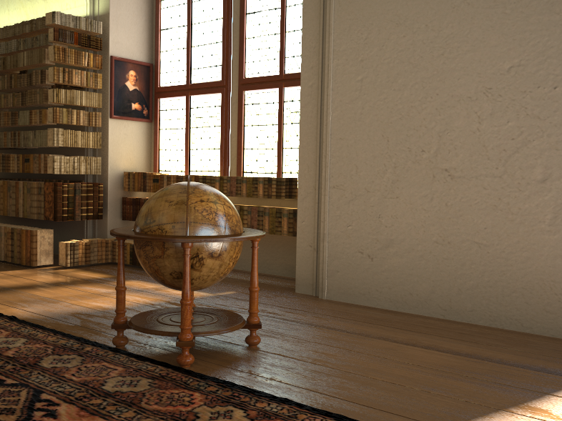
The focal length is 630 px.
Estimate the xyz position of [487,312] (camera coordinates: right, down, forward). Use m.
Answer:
(2.07, 1.02, 6.36)

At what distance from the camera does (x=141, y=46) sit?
1067 cm

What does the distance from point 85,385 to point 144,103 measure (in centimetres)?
725

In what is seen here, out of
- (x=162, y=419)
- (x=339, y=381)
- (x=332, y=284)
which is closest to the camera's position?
(x=162, y=419)

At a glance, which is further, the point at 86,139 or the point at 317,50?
the point at 86,139

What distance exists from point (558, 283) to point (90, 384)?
426cm

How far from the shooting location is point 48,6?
36.0 feet

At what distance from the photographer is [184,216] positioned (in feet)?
16.0

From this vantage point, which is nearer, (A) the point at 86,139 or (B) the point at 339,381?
(B) the point at 339,381

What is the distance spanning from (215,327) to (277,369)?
62 centimetres

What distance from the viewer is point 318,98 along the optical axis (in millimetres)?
7653

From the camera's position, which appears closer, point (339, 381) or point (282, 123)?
point (339, 381)

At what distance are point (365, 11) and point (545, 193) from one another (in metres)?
2.83

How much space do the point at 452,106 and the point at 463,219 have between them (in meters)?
1.17

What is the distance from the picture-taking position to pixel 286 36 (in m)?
9.06

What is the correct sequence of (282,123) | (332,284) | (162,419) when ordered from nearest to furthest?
(162,419) < (332,284) < (282,123)

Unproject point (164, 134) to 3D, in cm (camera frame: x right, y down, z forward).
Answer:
(-198, -128, 1072)

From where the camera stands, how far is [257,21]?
30.8 ft

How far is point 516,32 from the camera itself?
6119 millimetres

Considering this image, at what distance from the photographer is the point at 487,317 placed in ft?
20.9

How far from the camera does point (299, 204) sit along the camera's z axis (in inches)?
311

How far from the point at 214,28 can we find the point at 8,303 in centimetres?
529

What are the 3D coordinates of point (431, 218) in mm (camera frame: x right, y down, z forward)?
(1591, 83, 6712)
